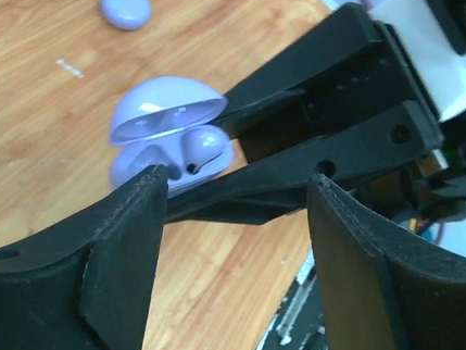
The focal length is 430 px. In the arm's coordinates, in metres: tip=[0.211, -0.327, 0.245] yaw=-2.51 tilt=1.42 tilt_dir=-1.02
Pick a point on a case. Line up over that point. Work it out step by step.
Case: at (160, 127)
Going straight down, the gripper lands at: (200, 203)
Gap right in the image: about -0.026 m
Gap up in the image: about 0.017 m
Image right, in the arm's axes = (cos(yaw), sin(yaw)) = (cos(-2.51), sin(-2.51)) = (-0.807, -0.590)
Image up, in the arm's axes = (-sin(yaw), cos(yaw)) = (0.590, -0.807)
Move = gap right * image right + gap up * image up = -0.026 * (-0.807, -0.590) + 0.017 * (0.590, -0.807) = (0.031, 0.002) m
New position = tip + move = (0.211, -0.327) + (0.031, 0.002) = (0.242, -0.325) m
Length of the move = sqrt(0.031^2 + 0.002^2) = 0.031 m
Already lined up (within 0.02 m)? 0.031 >= 0.02, so no
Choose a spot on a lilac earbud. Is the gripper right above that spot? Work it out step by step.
Lilac earbud: at (203, 144)
Going straight down, the gripper lands at: (200, 203)
Gap right in the image: about -0.008 m
Gap up in the image: about 0.016 m
Image right, in the arm's axes = (cos(yaw), sin(yaw)) = (cos(-2.51), sin(-2.51)) = (-0.807, -0.590)
Image up, in the arm's axes = (-sin(yaw), cos(yaw)) = (0.590, -0.807)
Move = gap right * image right + gap up * image up = -0.008 * (-0.807, -0.590) + 0.016 * (0.590, -0.807) = (0.016, -0.008) m
New position = tip + move = (0.211, -0.327) + (0.016, -0.008) = (0.227, -0.335) m
Length of the move = sqrt(0.016^2 + (-0.008)^2) = 0.018 m
Lined up (within 0.02 m)? 0.018 < 0.02, so yes
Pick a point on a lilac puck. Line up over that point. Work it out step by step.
Lilac puck: at (126, 8)
Going straight down, the gripper lands at: (200, 203)
Gap right in the image: about -0.022 m
Gap up in the image: about 0.254 m
Image right, in the arm's axes = (cos(yaw), sin(yaw)) = (cos(-2.51), sin(-2.51)) = (-0.807, -0.590)
Image up, in the arm's axes = (-sin(yaw), cos(yaw)) = (0.590, -0.807)
Move = gap right * image right + gap up * image up = -0.022 * (-0.807, -0.590) + 0.254 * (0.590, -0.807) = (0.168, -0.192) m
New position = tip + move = (0.211, -0.327) + (0.168, -0.192) = (0.379, -0.519) m
Length of the move = sqrt(0.168^2 + (-0.192)^2) = 0.255 m
Already lined up (within 0.02 m)? 0.255 >= 0.02, so no
